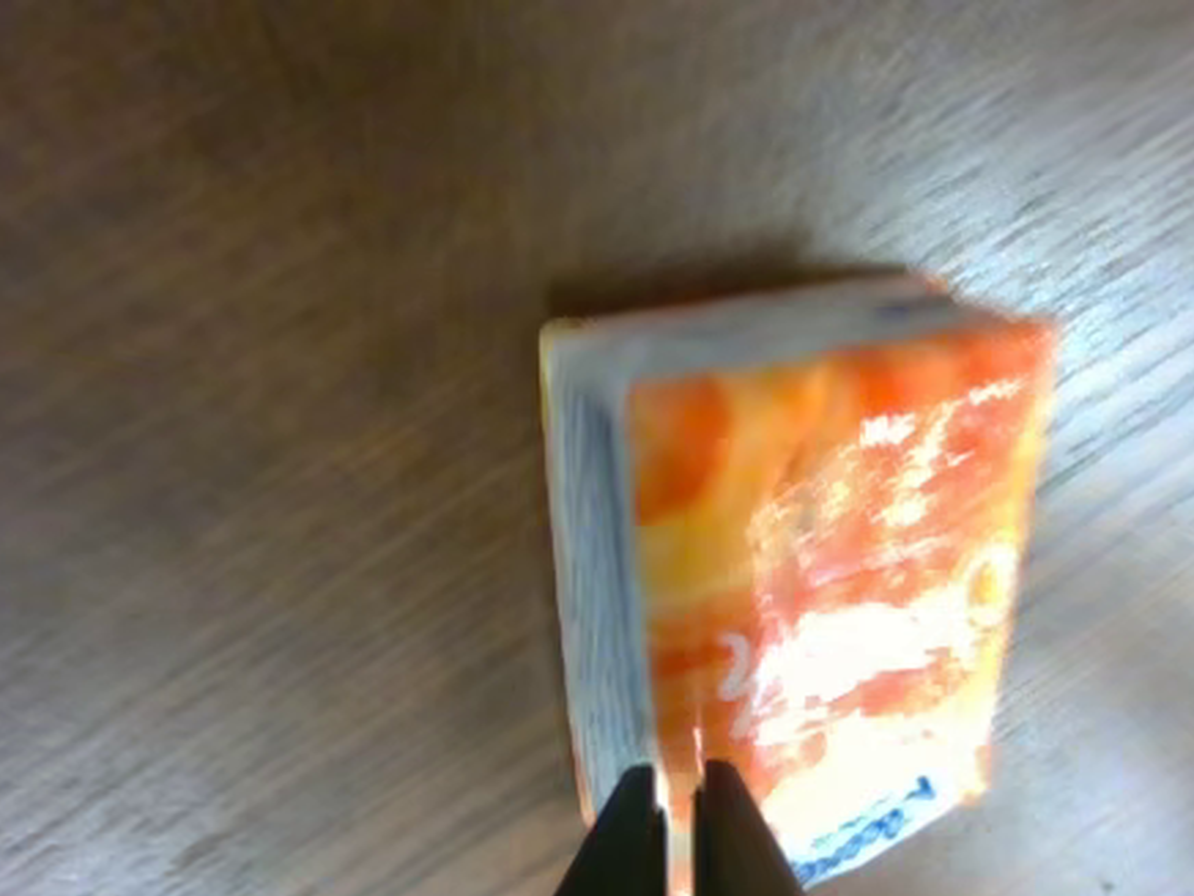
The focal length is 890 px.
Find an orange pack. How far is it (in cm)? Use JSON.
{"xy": [798, 428], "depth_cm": 8.4}
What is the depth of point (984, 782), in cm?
16.3
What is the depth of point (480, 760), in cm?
12.0
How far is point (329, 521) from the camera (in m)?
0.10
